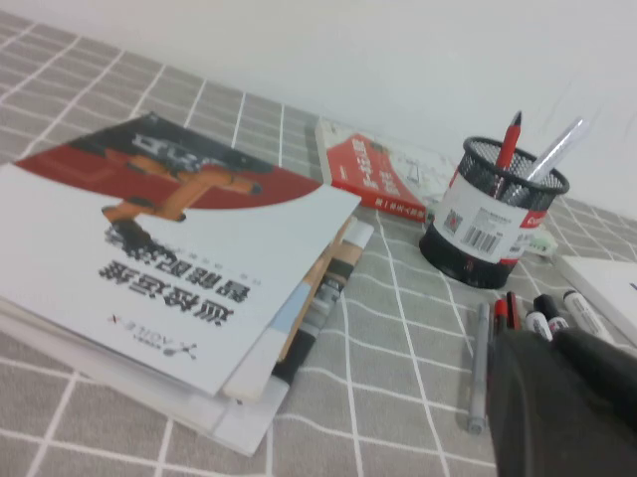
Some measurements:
Who's closer to the camera, the point at (71, 350) or the point at (232, 17)? Answer: The point at (71, 350)
How far is the point at (177, 222) from me, looking through this camera in inches? Answer: 16 inches
Give the depth of the point at (216, 161) relative to the camera. Report lengths in inches. Answer: 21 inches
the camera and the point at (99, 49) less than 12 inches apart? Write 1 for yes and 0 for no. Answer: 0
What distance separates the point at (99, 49) from the point at (610, 252) in inches? Answer: 25 inches
